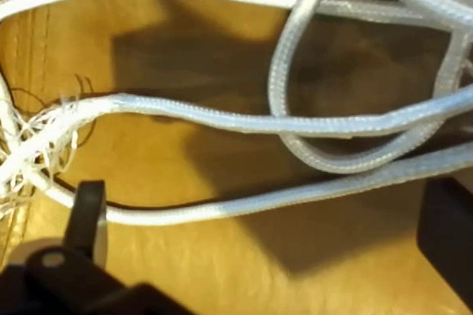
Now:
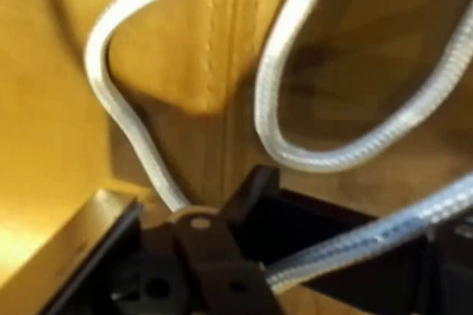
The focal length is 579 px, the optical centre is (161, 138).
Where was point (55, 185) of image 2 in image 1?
out of view
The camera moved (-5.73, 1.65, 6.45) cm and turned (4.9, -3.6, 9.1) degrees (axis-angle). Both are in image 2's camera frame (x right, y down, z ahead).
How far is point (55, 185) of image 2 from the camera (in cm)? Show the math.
Same point in image 1: out of view, so can't triangulate
Estimated depth ~ 19.1 cm
